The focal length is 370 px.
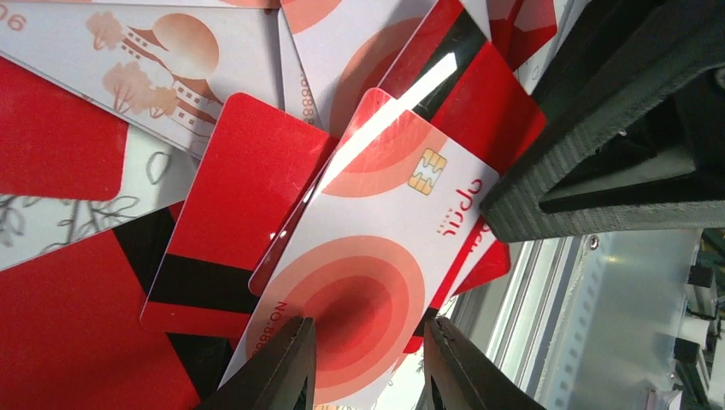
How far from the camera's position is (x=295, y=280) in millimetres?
93

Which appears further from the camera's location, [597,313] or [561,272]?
[597,313]

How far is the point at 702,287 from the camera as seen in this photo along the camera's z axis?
20.88 inches

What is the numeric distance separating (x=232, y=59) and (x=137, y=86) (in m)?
0.021

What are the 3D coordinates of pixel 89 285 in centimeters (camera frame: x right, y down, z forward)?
(-5.3, 1.6, 7.1)

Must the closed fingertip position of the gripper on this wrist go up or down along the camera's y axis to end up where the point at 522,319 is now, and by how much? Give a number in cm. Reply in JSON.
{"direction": "down", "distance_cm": 2.7}

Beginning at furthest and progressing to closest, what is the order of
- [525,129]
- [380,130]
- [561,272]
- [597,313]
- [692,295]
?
[692,295] → [597,313] → [561,272] → [525,129] → [380,130]

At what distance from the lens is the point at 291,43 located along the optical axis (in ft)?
0.286

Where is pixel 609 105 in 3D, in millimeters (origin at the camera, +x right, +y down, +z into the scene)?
(59, -24, 89)

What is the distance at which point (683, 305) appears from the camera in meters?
0.555

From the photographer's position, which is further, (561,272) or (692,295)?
(692,295)

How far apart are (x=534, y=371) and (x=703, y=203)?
14.9 centimetres

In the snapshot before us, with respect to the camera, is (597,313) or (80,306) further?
(597,313)

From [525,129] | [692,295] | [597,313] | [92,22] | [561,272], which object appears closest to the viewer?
[92,22]

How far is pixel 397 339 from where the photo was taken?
0.376 ft

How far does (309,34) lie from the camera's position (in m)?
0.088

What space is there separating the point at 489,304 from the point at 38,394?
0.163m

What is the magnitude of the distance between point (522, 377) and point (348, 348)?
14.2 centimetres

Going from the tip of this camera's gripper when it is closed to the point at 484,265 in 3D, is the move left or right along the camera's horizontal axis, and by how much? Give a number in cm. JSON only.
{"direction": "right", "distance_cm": 3.8}

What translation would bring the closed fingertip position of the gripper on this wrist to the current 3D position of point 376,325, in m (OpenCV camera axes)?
(0.002, 0.002, 0.014)

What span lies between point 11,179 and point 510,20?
17.5 centimetres

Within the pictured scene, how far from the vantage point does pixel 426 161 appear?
99mm

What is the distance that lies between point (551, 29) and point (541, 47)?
0.041ft

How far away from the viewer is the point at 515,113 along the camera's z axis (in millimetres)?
109

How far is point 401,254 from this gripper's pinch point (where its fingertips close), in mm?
24

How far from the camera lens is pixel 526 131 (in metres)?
0.114

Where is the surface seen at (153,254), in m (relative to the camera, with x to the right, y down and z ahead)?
(-0.044, 0.011, 0.078)
